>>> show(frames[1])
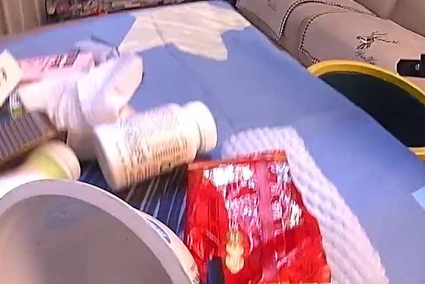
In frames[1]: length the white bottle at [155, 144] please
about 9.1 cm
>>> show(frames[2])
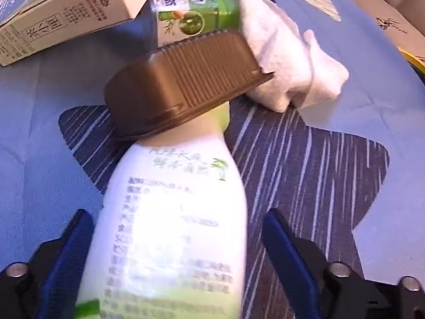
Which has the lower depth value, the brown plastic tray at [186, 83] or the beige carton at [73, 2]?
the brown plastic tray
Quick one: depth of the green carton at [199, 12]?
about 15.3 cm
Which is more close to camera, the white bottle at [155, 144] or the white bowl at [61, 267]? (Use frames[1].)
the white bowl
